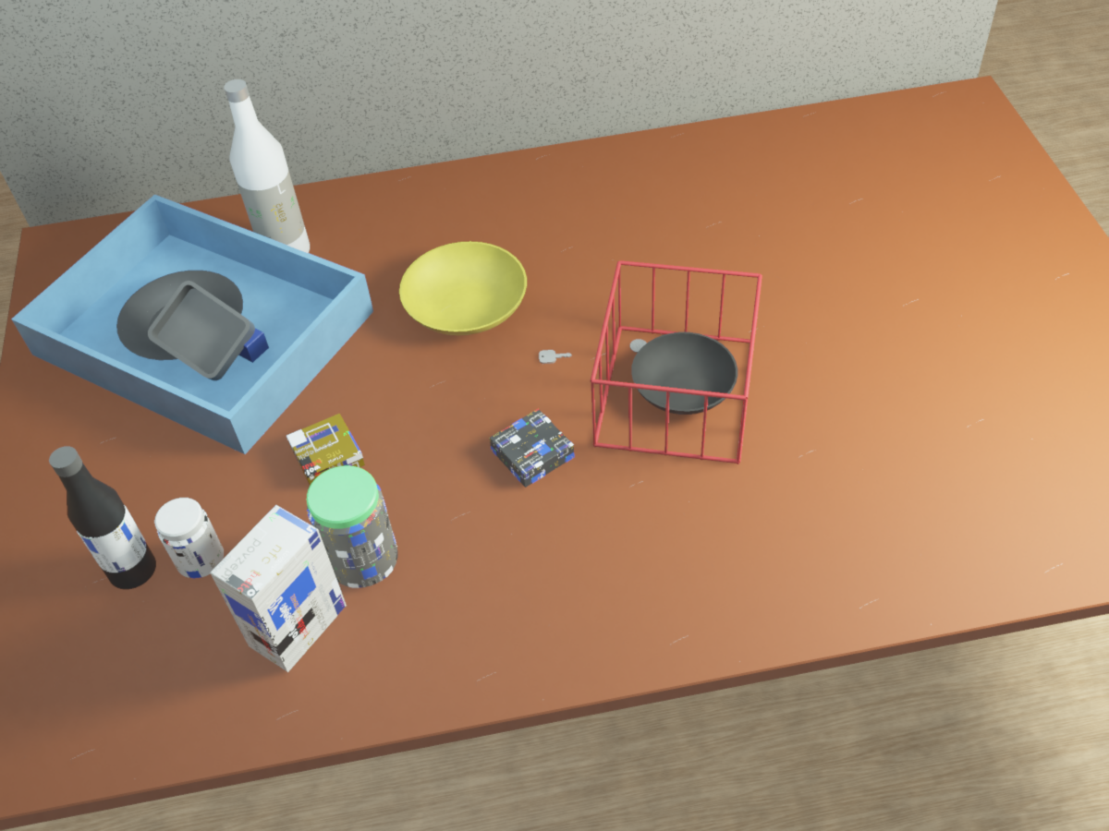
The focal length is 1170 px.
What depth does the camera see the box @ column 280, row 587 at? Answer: Roughly 128 cm
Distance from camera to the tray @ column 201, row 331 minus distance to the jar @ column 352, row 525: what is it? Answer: Roughly 32 cm
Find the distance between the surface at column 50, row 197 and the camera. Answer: Roughly 193 cm
